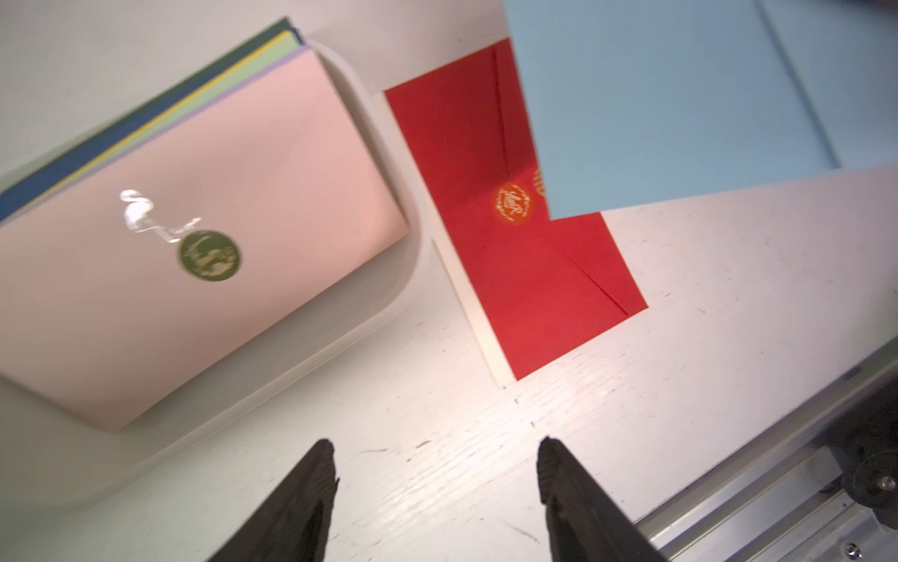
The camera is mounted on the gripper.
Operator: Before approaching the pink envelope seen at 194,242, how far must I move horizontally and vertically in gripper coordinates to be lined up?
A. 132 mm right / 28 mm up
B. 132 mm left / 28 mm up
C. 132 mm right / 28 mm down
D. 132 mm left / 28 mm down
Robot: B
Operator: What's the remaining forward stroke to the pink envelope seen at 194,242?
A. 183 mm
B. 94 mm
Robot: B
